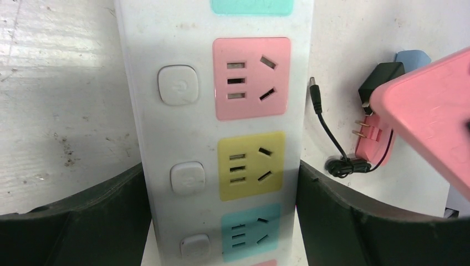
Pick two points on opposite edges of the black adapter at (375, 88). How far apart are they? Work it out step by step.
Physical size ≈ 5.8 cm
Edges: (362, 105), (396, 62)
Size in pixels = √((396 − 362)² + (105 − 62)²) = 55 px
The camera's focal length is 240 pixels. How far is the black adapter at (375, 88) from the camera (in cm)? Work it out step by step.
Depth = focal length × physical size ÷ size in pixels = 240 × 5.8 ÷ 55 = 25.3 cm
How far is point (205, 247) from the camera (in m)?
0.11
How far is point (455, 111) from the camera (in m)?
0.18
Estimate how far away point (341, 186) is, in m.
0.10
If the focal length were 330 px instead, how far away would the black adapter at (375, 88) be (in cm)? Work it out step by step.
Depth = focal length × physical size ÷ size in pixels = 330 × 5.8 ÷ 55 = 34.8 cm
